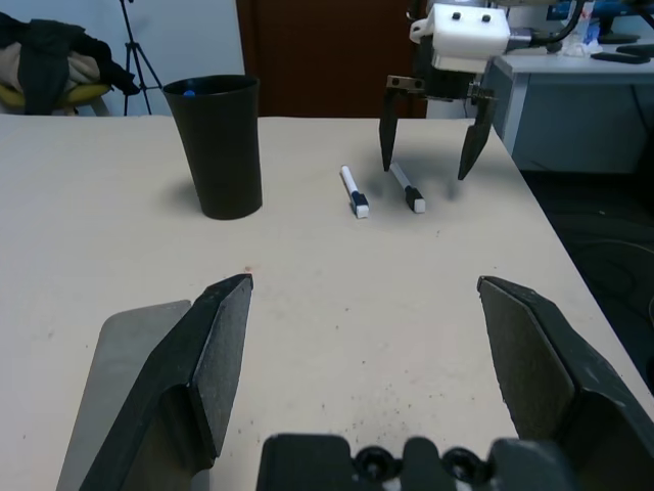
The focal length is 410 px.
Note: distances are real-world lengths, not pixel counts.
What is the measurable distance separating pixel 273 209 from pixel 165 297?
14.4 cm

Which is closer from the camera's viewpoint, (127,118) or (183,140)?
(183,140)

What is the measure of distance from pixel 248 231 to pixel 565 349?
0.30m

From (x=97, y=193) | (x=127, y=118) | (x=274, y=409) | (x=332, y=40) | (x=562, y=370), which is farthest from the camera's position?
(x=332, y=40)

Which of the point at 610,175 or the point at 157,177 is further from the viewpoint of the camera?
the point at 610,175

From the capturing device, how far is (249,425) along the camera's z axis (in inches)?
7.86

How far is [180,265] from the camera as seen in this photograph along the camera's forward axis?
1.041 ft

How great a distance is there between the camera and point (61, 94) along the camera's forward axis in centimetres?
128.9

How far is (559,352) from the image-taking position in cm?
8.0

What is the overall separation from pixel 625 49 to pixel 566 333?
4.682ft

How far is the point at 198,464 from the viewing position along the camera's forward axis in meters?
0.08

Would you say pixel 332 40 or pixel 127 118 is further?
pixel 332 40

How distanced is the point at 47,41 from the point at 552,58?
1.53 meters

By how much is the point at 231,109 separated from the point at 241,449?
247mm

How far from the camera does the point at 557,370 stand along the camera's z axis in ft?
0.26

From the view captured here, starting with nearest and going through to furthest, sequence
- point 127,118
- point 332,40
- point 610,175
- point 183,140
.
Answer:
point 183,140 → point 127,118 → point 332,40 → point 610,175

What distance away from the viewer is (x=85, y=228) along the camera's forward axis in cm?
37.1

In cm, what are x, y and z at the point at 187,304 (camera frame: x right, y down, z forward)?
(-8.5, 3.2, 23.6)

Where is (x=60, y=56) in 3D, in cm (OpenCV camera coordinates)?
(-87.2, -62.4, 126.2)

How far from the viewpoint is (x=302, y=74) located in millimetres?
1541

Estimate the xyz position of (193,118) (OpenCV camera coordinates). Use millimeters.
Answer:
(-110, -106, 317)

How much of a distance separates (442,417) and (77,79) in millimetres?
1599

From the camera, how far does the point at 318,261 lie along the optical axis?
31.7 cm
